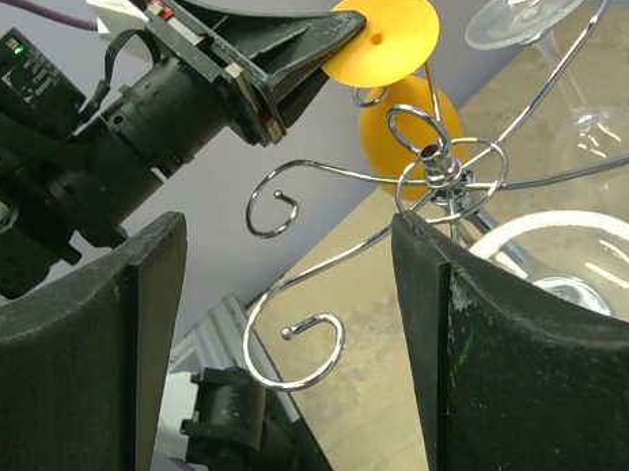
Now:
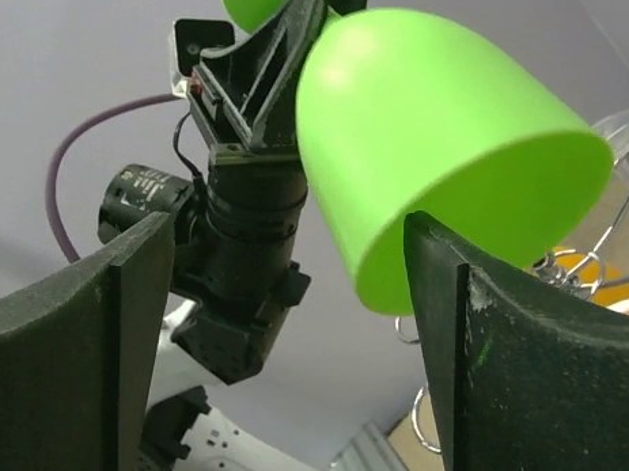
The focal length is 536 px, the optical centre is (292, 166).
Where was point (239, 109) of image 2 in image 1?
moved
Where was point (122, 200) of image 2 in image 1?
moved
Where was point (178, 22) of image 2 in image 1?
moved
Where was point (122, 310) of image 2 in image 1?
on the gripper
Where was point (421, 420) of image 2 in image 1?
[282, 295]
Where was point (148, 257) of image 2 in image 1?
on the gripper
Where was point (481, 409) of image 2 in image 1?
on the gripper
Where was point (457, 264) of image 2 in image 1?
on the gripper
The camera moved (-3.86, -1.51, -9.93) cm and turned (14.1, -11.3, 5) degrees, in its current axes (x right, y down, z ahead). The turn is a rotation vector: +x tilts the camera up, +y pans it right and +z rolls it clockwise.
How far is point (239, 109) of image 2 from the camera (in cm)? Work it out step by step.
In image 1: it moved, so can't triangulate
Depth: about 26.8 cm
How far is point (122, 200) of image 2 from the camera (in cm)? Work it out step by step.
In image 1: it moved, so can't triangulate
Depth: about 33.3 cm
